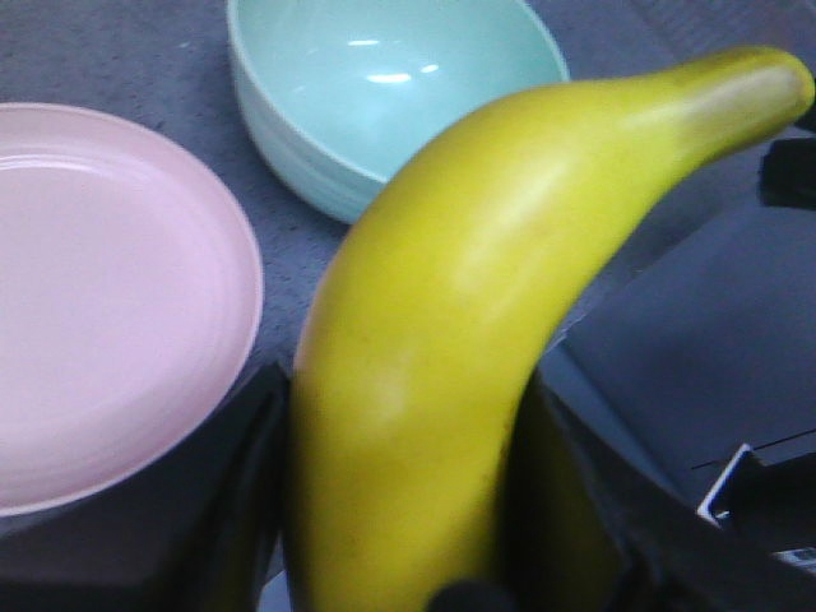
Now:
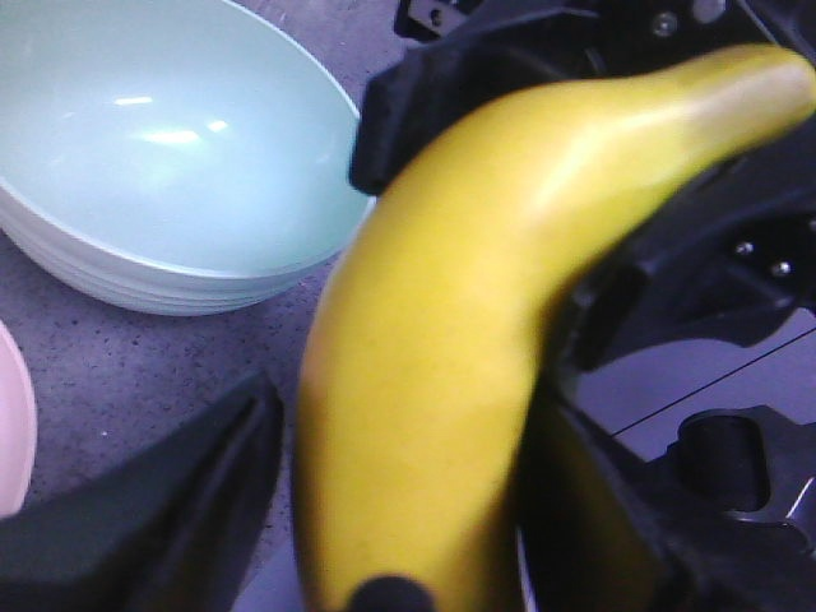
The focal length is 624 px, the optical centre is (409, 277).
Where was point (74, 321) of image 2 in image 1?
[293, 228]
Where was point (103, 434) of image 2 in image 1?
hidden
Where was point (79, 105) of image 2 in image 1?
[318, 42]
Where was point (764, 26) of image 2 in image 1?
out of view
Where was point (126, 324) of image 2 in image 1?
[333, 237]
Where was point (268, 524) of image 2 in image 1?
hidden
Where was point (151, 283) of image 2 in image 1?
[364, 197]
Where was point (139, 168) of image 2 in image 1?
[358, 104]
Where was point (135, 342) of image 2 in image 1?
hidden
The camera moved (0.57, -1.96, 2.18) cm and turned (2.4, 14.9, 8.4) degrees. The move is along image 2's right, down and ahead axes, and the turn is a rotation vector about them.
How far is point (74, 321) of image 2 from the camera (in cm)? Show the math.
Match in image 1: (293, 228)
Lens distortion: small
With the camera's turn undone = (293, 228) rotated by (-2.4, -14.9, -8.4) degrees = (109, 283)
Parallax in y = 283 - 321 = -38 px
Pixels from centre = 283 - 277 = 6 px
Depth = (focal length * move down - pixels from centre * move ahead) / parallax = (624 * (-1.96) - 6 * 2.18) / (-38) = (-1223.04 - 13.08) / (-38) = -1236.12 / (-38) = 32.5 cm
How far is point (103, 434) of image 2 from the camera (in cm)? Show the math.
Match in image 1: hidden, so can't triangulate
Depth by eye ≈ 29.5 cm
